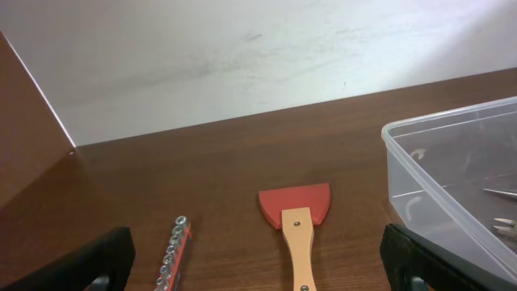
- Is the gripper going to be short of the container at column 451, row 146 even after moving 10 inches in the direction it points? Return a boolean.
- False
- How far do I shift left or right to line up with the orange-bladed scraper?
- Right: 1.8 inches
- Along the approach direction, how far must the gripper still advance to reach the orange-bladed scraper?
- 7.6 inches
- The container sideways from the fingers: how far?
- Right: 8.5 inches
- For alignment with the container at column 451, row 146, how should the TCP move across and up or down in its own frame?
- Right: 8.5 inches, then down: 2.2 inches
